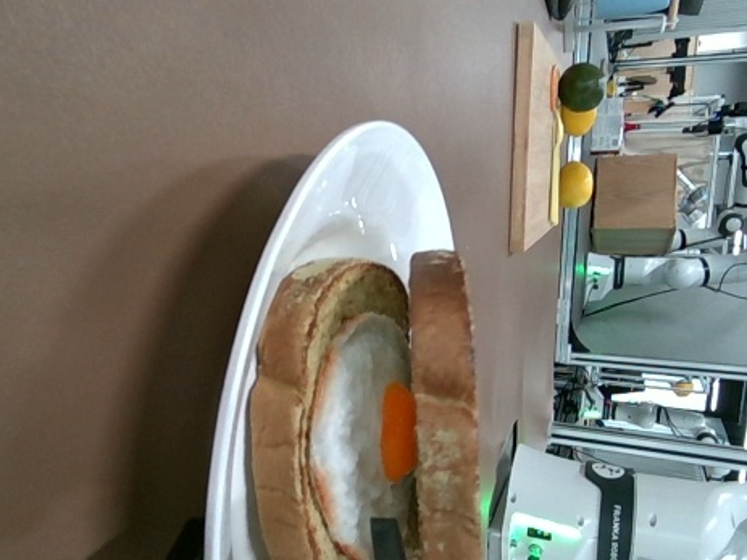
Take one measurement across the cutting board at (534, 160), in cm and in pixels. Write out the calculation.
True size ≈ 24.2 cm
Endpoints: (531, 245), (540, 29)
Size in the image = √((540 − 531)² + (245 − 29)²) = 216 px
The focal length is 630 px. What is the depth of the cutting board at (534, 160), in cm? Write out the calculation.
Depth = focal length × true size ÷ size in the image = 630 × 24.2 ÷ 216 = 70.6 cm
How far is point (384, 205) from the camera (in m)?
0.252
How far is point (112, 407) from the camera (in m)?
0.148
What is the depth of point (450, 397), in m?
0.183
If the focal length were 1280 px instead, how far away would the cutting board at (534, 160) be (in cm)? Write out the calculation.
Depth = focal length × true size ÷ size in the image = 1280 × 24.2 ÷ 216 = 143.4 cm
